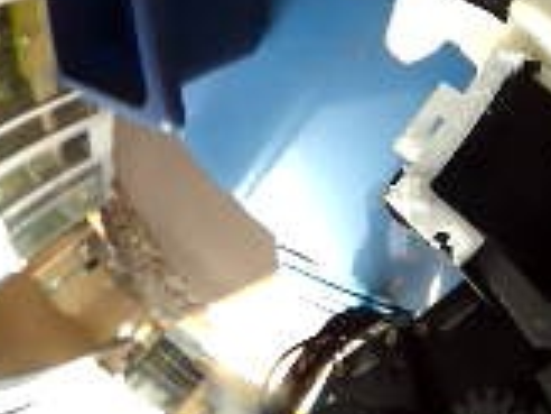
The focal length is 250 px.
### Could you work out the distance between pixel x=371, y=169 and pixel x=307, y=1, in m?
About 0.123 metres.

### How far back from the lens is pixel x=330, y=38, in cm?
About 12.9 centimetres.

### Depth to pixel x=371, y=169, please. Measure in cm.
About 17.5 centimetres.

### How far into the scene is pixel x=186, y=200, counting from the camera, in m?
About 2.297 metres.

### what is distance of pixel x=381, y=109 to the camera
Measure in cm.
About 14.0 centimetres.

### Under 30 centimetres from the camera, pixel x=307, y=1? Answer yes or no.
Yes.

